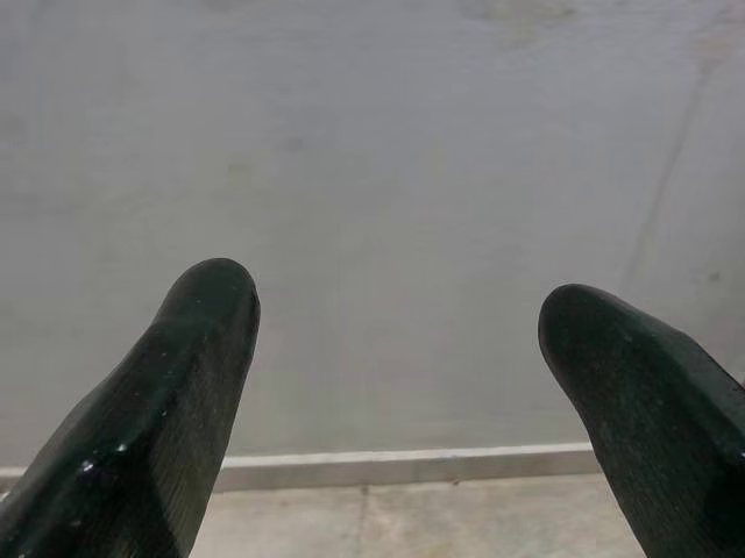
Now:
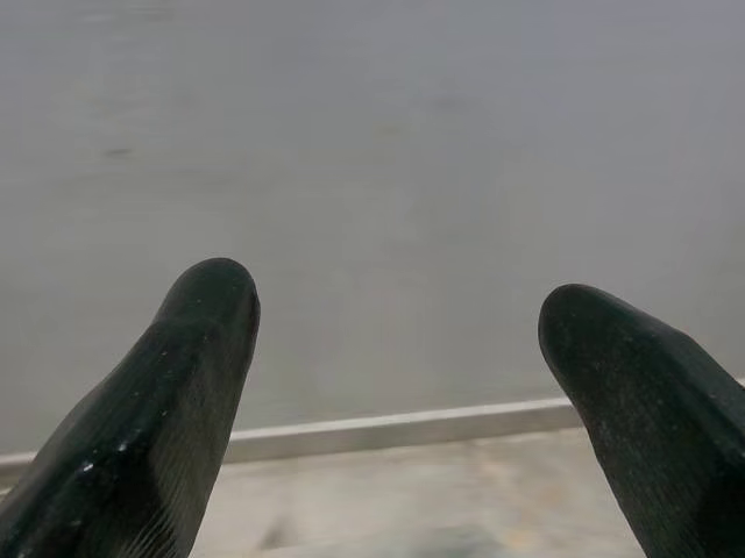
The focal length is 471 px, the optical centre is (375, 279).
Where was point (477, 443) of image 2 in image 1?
[374, 490]
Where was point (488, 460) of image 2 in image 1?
[381, 509]
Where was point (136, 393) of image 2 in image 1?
on the gripper
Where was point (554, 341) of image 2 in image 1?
on the gripper
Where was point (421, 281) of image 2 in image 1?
[309, 320]
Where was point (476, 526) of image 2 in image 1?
out of view
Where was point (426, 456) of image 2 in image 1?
[318, 500]
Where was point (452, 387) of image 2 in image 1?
[344, 431]
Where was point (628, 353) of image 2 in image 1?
on the gripper
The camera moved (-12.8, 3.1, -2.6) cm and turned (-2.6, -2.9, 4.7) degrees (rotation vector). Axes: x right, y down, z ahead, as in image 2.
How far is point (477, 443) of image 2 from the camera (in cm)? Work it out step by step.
In image 1: (374, 490)
Lens distortion: small
Without the rotation = (374, 490) rotated by (2.6, 2.9, -4.7) degrees = (414, 464)
Disparity in x = 414 - 477 = -63 px
Pixels from centre = 414 - 375 = 39 px
Depth = (focal length * move right - pixels from centre * move ahead) / disparity = (471 * (-12.8) - 39 * (-2.6)) / (-63) = (-6028.8 - (-101.4)) / (-63) = -5927.4 / (-63) = 94.1 cm
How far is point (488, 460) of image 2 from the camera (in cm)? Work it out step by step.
In image 1: (381, 509)
Lens distortion: small
Without the rotation = (381, 509) rotated by (2.6, 2.9, -4.7) degrees = (422, 482)
Disparity in x = 422 - 488 = -66 px
Pixels from centre = 422 - 375 = 47 px
Depth = (focal length * move right - pixels from centre * move ahead) / disparity = (471 * (-12.8) - 47 * (-2.6)) / (-66) = (-6028.8 - (-122.2)) / (-66) = -5906.6 / (-66) = 89.5 cm
